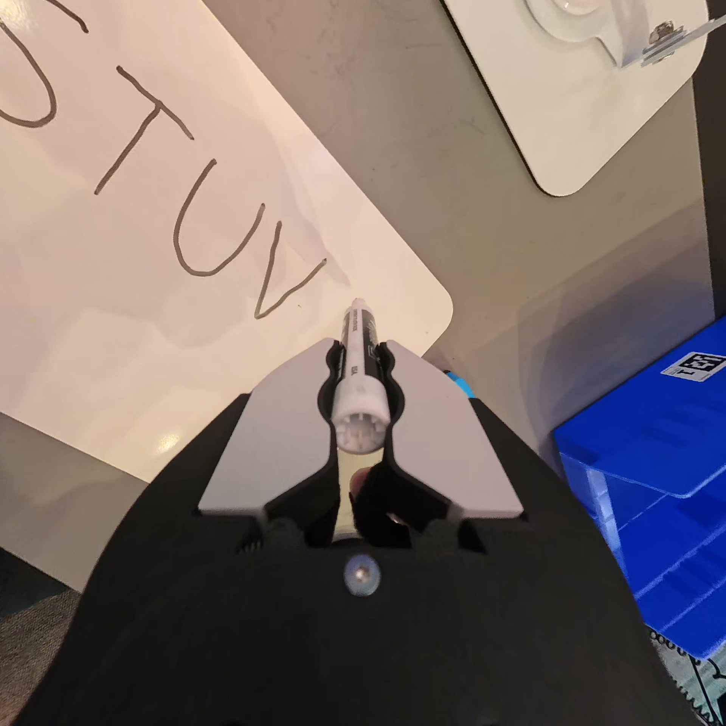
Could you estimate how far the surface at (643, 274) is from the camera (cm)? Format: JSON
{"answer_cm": 26.7}

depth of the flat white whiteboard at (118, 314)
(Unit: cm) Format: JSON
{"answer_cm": 16.9}

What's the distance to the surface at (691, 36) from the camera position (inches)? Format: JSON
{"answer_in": 6.8}

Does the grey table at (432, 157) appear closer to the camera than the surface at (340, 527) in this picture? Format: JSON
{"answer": true}

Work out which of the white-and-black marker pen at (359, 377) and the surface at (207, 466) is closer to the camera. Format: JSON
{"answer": "surface at (207, 466)"}

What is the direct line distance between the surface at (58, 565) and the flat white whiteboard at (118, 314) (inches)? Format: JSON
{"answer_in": 6.7}

